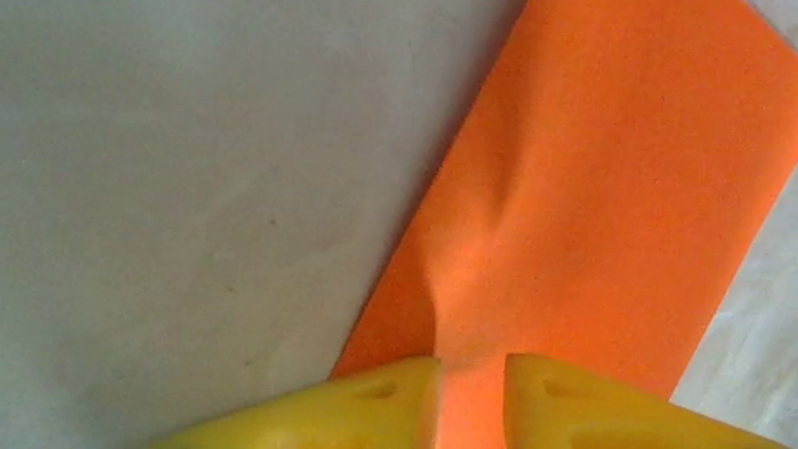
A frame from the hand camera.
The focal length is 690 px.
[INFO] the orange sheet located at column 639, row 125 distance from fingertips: 0.04 metres
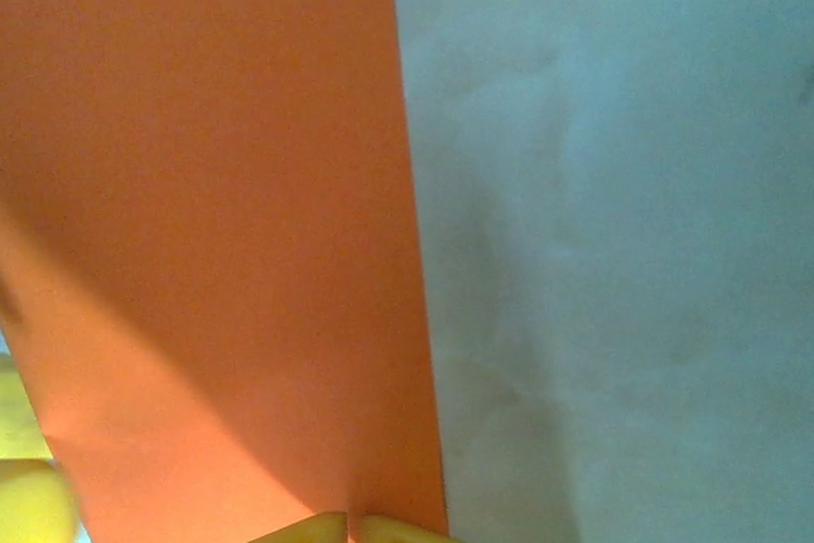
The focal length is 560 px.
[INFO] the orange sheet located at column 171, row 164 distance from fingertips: 0.07 metres
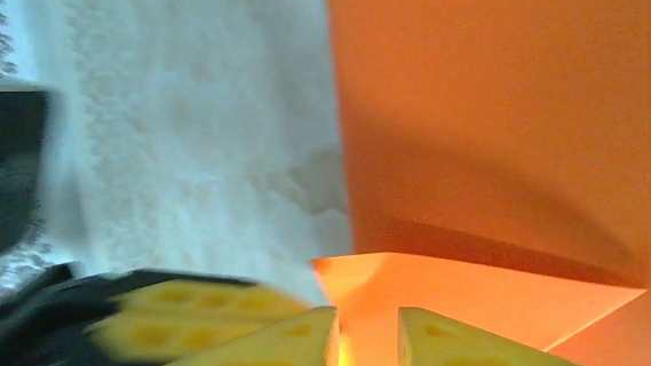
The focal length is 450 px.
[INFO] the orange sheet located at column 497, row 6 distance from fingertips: 0.08 metres
